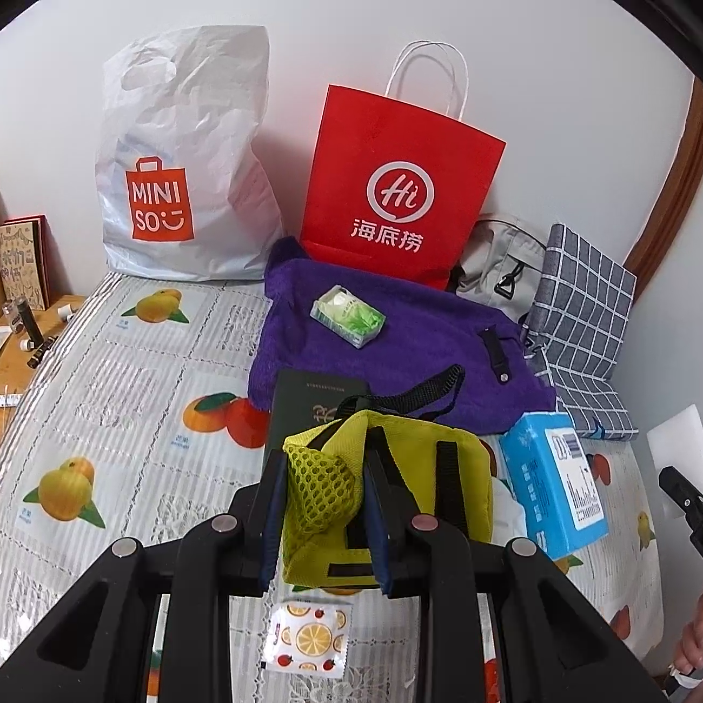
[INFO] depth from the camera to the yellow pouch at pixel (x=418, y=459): 13.9 centimetres
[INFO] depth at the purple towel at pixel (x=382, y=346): 39.6 centimetres
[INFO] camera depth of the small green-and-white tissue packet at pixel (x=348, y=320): 38.0 centimetres
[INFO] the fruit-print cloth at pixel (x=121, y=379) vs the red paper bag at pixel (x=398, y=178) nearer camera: The fruit-print cloth
